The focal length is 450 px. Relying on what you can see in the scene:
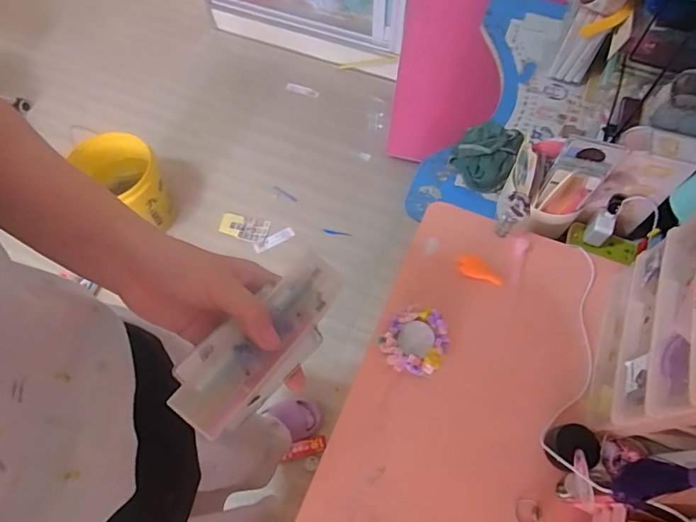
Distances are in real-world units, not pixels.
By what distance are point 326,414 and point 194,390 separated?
3.539 ft

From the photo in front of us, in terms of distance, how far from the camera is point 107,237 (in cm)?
29.1

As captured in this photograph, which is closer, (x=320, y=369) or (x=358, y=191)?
(x=320, y=369)

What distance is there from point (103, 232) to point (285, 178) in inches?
52.82

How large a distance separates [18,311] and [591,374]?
0.610 metres

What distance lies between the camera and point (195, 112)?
5.934 feet

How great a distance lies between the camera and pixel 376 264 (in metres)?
1.465

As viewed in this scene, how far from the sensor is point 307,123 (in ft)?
5.764

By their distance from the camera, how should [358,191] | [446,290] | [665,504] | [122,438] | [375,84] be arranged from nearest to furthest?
[122,438] → [665,504] → [446,290] → [358,191] → [375,84]

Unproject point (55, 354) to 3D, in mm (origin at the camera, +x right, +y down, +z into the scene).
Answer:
(-191, 61, 297)

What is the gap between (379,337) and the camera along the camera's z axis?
2.011 feet

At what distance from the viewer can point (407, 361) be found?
1.912 ft

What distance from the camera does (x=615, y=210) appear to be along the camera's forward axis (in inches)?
27.41

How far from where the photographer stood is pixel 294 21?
1804 millimetres

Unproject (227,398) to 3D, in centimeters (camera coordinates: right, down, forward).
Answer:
(-7.6, 8.7, 28.7)

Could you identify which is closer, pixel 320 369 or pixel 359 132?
pixel 320 369

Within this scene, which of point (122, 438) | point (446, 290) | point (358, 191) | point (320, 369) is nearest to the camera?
point (122, 438)

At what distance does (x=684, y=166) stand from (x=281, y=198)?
1217mm

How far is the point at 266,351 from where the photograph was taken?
0.299 metres

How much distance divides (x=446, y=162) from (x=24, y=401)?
0.744 m

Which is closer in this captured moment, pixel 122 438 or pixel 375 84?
pixel 122 438

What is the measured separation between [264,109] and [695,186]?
1501mm

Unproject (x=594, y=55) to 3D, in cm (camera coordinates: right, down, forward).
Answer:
(47.8, -39.8, 88.2)
